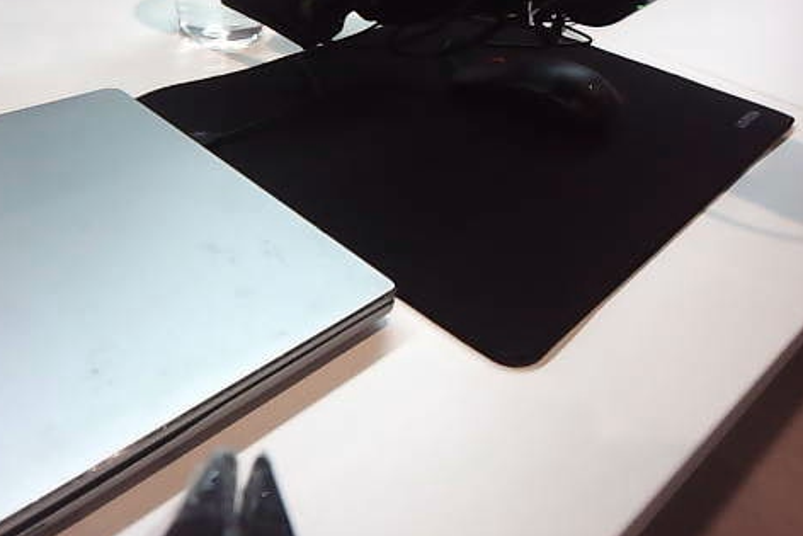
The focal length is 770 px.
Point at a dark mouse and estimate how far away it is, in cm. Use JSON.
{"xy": [543, 85], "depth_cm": 49.6}
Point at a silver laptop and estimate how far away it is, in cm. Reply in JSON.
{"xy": [17, 303], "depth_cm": 29.3}
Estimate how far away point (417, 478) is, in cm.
26.5
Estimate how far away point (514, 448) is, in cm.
28.0
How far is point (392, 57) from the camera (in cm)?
57.5
